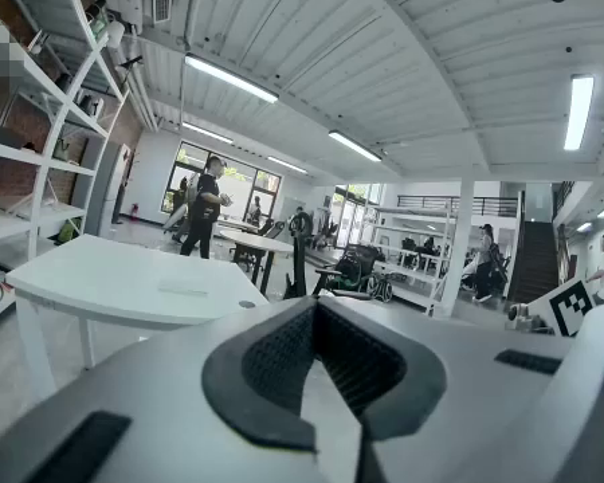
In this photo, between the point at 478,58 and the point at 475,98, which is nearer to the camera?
the point at 478,58

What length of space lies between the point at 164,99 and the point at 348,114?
372.2 centimetres

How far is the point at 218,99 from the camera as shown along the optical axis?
9.904 feet

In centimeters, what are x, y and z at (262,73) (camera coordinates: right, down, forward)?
(-58.1, -225.9, 214.2)

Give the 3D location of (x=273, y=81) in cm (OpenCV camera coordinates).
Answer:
(-44.2, -223.0, 228.0)

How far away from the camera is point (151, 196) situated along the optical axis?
15.535 feet

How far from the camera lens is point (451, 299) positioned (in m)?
3.27

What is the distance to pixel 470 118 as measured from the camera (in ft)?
5.83

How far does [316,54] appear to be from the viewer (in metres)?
1.64

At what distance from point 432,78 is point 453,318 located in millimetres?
3706

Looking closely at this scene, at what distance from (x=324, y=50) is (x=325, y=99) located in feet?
3.07

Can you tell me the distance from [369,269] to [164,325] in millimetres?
2374

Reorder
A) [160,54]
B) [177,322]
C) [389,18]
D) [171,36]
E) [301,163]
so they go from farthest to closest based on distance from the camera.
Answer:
[301,163] → [160,54] → [171,36] → [389,18] → [177,322]

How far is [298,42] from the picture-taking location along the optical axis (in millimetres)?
1509

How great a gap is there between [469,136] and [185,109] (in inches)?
201.73

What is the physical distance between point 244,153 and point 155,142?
2592 mm

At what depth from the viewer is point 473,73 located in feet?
3.91

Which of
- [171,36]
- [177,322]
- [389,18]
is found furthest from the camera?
[171,36]

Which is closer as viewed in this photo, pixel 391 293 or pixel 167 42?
pixel 167 42

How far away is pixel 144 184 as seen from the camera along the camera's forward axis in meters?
4.58

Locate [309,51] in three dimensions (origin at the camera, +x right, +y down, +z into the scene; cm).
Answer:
(5.8, -206.6, 161.9)

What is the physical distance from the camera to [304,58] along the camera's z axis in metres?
1.74
